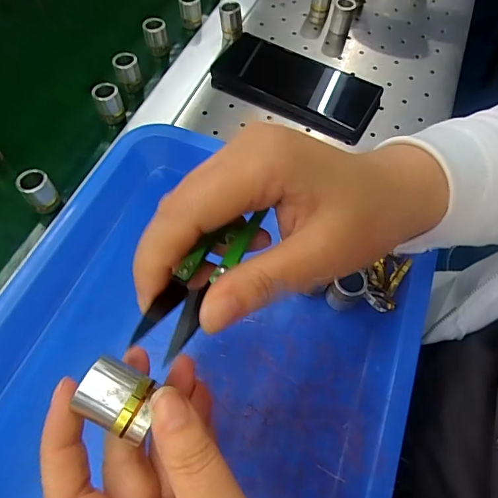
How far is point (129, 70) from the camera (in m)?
0.400
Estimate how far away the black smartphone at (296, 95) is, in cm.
41.9
